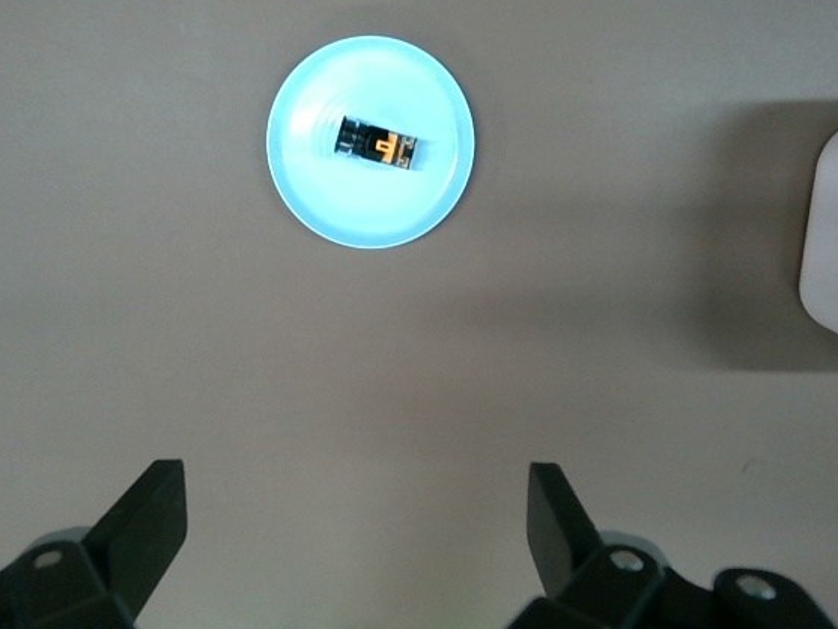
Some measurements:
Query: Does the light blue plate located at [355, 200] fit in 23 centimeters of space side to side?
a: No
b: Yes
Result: b
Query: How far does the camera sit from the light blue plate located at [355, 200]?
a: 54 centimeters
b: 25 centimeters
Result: a
